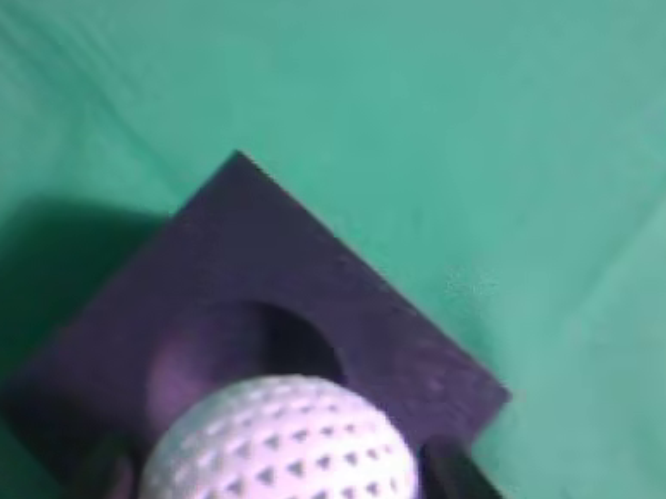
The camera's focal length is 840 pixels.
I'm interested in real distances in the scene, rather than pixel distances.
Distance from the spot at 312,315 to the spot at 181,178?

113 millimetres

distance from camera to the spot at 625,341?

272 millimetres

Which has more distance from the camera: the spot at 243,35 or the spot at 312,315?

The spot at 243,35

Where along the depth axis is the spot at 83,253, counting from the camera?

277 millimetres

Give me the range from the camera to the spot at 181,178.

284 millimetres

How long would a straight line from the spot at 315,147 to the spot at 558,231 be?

84 millimetres

